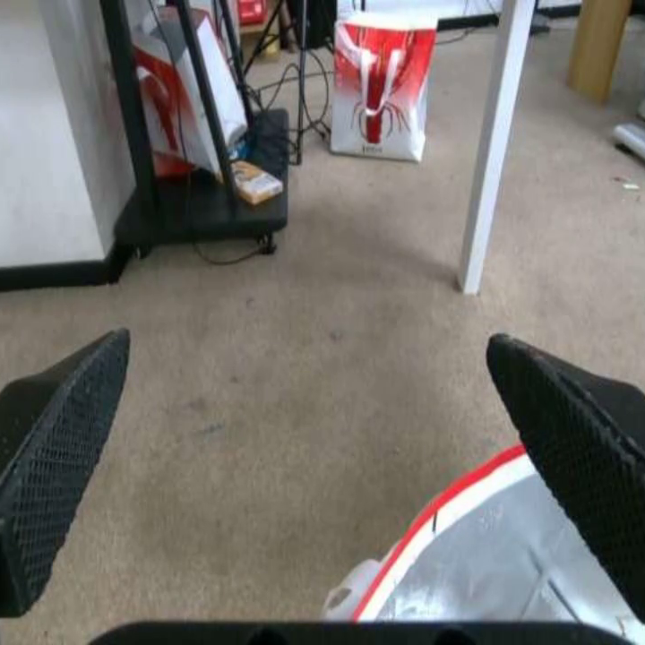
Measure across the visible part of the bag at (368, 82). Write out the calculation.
Physical size: about 26.2 cm
Opposite edges: (335, 79), (426, 88)
Size in the image = sqrt((426 - 335)^2 + (88 - 79)^2) = 91 px
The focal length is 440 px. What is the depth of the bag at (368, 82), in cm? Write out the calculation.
Depth = focal length * physical size / size in the image = 440 * 26.2 / 91 = 126.7 cm
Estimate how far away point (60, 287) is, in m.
1.004
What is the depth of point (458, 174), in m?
1.241
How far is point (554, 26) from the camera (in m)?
2.393
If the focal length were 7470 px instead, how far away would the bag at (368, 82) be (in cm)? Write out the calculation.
Depth = focal length * physical size / size in the image = 7470 * 26.2 / 91 = 2150.7 cm
